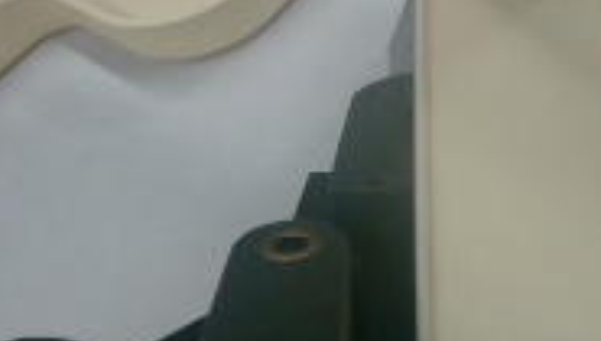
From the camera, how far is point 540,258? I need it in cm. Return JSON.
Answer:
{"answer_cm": 6.8}
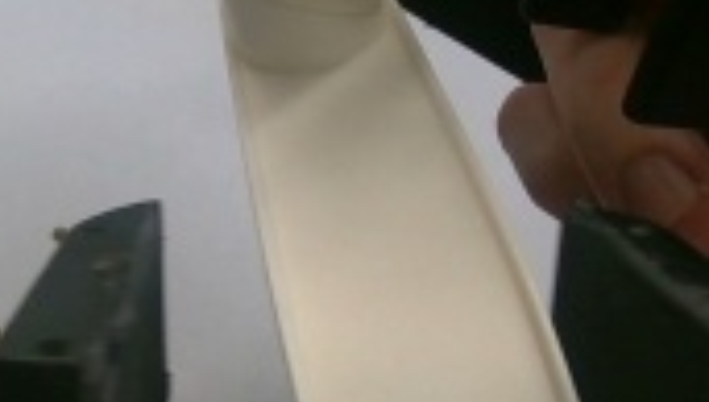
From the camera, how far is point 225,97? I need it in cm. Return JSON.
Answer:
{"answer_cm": 36.8}
